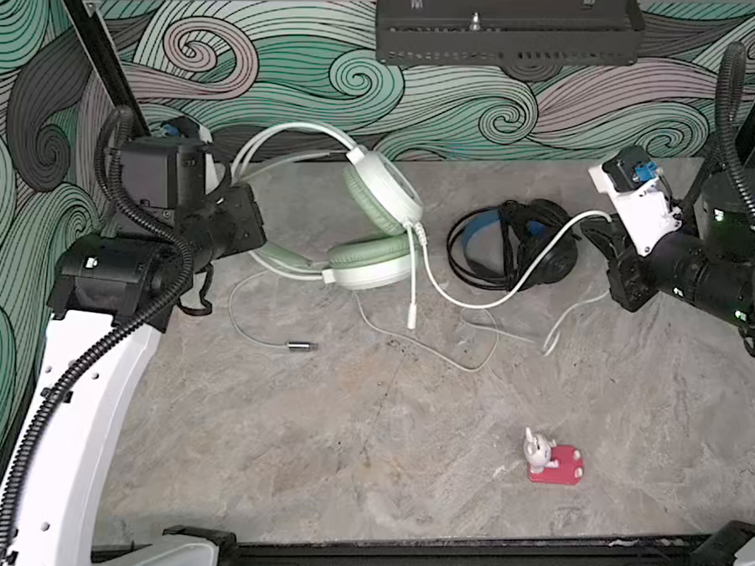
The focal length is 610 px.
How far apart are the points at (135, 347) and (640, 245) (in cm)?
42.0
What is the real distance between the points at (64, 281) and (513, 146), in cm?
95.5
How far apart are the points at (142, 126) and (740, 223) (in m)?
1.097
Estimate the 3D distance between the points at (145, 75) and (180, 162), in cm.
73.2
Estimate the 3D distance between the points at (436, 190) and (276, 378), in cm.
48.2
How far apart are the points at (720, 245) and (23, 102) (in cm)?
92.2
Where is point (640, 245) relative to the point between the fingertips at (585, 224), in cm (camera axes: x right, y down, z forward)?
2.1, 1.7, -10.3
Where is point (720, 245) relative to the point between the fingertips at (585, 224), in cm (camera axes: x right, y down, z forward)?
5.1, 1.3, -18.4
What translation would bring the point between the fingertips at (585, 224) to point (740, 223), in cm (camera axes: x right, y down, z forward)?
5.5, -0.4, -20.5
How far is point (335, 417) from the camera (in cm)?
90.2
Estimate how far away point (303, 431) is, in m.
0.887
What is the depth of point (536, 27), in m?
0.979
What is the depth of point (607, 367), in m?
0.961
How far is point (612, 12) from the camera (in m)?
0.994
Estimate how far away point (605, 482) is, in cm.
84.5
